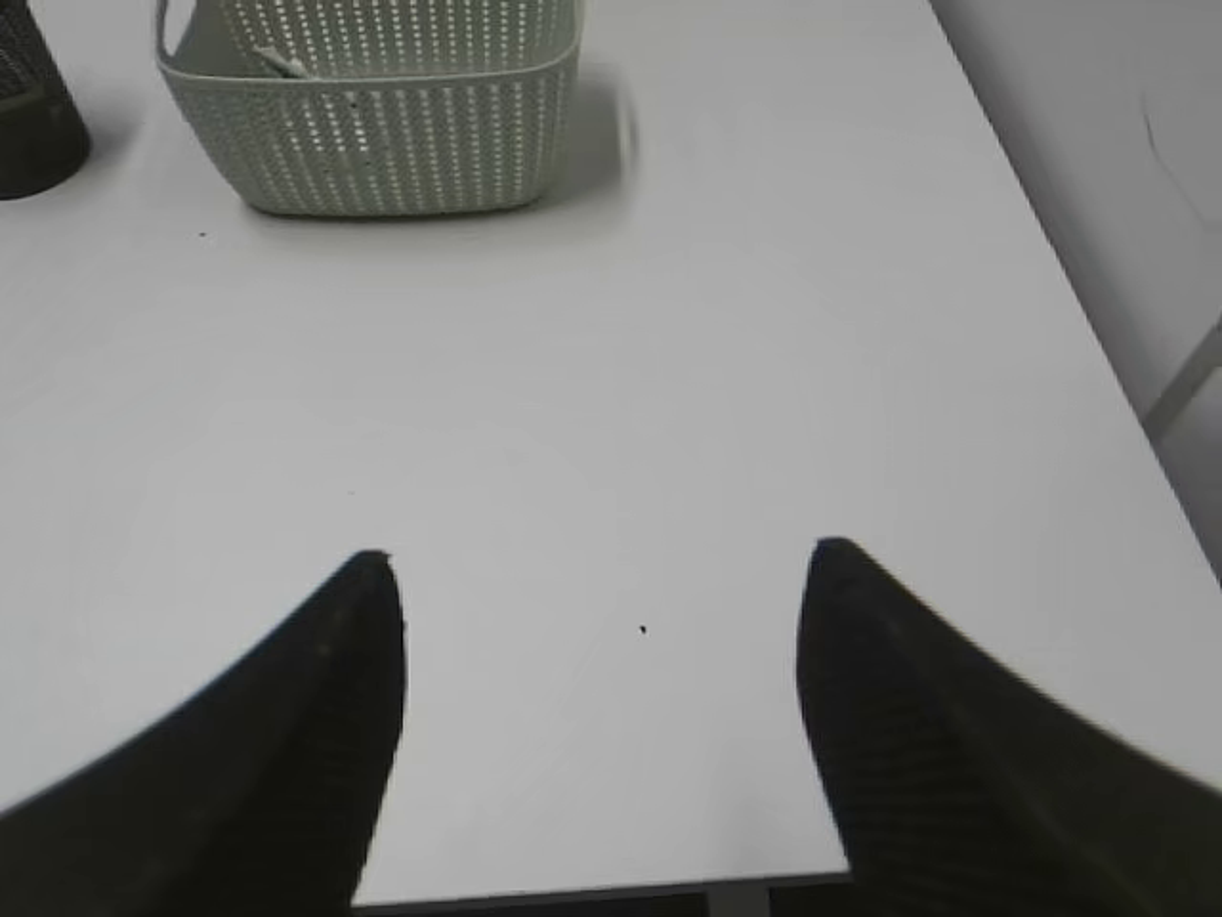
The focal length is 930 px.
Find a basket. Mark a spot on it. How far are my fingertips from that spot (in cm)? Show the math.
Where the fingertips would meet: pixel (606, 620), depth ~ 12.1 cm
Basket: pixel (382, 106), depth ~ 43.5 cm
Ahead = object depth - fingertip depth = 43.5 - 12.1 = 31.4 cm
Right of the fingertips ~ -10.6 cm
Down from the fingertips ~ -17.2 cm
Straight-line distance = sqrt(ahead**2 + right**2 + down**2) = sqrt(31.4**2 + (-10.6)**2 + (-17.2)**2) = 37.3 cm
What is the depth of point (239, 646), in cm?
35.6
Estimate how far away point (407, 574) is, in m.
0.37
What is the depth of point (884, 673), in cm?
9.2
